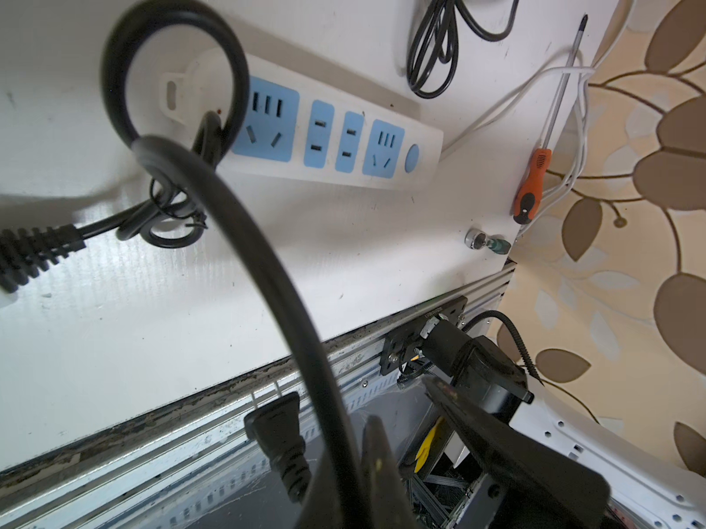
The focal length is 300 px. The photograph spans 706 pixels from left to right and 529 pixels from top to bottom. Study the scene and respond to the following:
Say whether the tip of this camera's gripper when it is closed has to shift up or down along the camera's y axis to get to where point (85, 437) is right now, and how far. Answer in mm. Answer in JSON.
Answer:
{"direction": "down", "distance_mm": 53}

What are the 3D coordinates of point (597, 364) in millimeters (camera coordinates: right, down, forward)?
(481, 184, 576)

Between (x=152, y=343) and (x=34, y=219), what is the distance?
89mm

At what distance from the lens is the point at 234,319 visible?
22.4cm

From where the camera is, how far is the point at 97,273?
0.15 meters

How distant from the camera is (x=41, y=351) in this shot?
153mm

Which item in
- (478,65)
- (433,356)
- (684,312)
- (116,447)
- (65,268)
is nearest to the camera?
(65,268)

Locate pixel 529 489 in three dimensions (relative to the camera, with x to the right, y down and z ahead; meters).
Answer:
(0.094, 0.112, 0.156)

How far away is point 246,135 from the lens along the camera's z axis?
0.15 meters

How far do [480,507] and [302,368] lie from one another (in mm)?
175

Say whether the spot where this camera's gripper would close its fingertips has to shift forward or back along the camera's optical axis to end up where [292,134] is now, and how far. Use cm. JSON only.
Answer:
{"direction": "forward", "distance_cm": 6.5}

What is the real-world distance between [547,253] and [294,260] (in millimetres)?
581

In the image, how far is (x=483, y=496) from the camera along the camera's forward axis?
17.0cm

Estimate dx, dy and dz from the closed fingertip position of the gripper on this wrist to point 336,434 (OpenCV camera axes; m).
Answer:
(-0.005, -0.016, -0.031)

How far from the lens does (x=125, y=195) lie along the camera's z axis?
148 mm

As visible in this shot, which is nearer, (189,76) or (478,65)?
(189,76)

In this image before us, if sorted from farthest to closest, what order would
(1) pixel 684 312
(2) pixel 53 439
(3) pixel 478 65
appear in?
(1) pixel 684 312 > (3) pixel 478 65 > (2) pixel 53 439

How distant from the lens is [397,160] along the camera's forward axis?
0.724 feet

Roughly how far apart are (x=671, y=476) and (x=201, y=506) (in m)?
0.46

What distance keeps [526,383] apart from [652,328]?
352mm

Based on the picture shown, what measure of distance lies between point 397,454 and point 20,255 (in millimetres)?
722

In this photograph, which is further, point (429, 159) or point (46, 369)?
point (429, 159)

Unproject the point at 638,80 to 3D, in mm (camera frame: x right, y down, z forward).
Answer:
(458, -276, 468)

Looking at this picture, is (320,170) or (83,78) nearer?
(83,78)

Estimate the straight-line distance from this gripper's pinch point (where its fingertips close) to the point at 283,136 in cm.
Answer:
13.6

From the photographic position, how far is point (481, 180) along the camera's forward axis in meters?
0.38

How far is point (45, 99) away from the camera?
0.12 m
